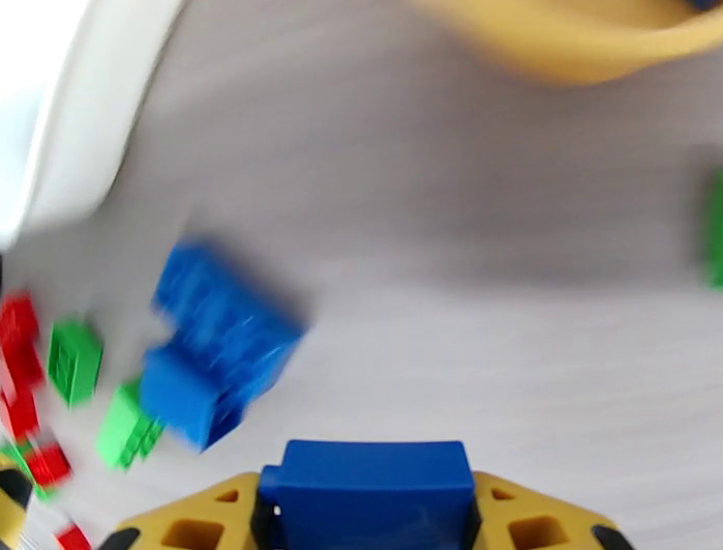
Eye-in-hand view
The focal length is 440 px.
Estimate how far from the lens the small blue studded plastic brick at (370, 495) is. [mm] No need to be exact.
70 millimeters.
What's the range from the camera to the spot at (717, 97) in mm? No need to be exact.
103 millimeters.
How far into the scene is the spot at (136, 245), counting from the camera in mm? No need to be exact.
198 millimeters.
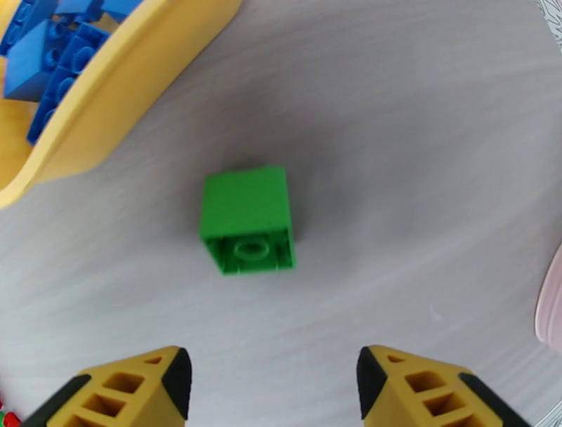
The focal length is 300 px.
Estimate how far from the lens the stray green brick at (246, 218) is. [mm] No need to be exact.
98 millimeters.
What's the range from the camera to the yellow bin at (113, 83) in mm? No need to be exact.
74 millimeters.
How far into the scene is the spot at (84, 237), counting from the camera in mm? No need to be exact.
131 millimeters.
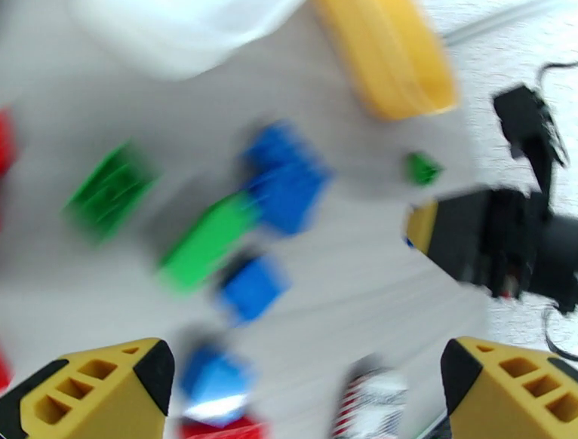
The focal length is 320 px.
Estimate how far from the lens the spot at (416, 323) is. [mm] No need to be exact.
349 millimeters.
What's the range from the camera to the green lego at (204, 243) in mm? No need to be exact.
172 millimeters.
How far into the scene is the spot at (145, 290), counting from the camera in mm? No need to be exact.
177 millimeters.
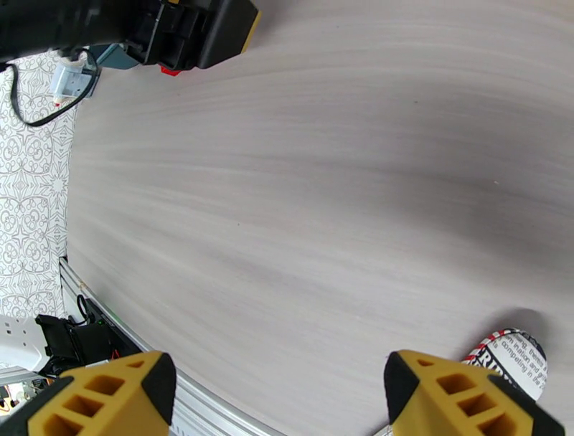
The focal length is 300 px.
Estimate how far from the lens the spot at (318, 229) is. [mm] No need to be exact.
199 millimeters.
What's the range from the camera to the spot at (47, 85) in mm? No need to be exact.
440 millimeters.
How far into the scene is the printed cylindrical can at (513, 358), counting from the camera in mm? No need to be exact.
107 millimeters.
